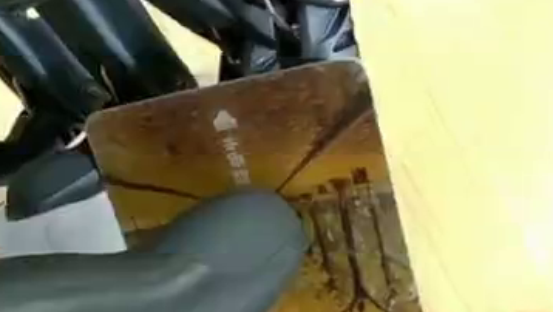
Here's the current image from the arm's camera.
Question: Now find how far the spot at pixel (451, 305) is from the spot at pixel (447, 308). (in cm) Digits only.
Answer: 0.3

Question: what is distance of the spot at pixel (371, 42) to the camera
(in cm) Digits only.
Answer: 31.8

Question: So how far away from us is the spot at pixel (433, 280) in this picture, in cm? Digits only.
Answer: 28.7

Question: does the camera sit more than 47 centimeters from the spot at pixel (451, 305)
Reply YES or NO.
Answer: NO

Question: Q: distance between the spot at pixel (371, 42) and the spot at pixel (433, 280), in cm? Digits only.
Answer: 11.5

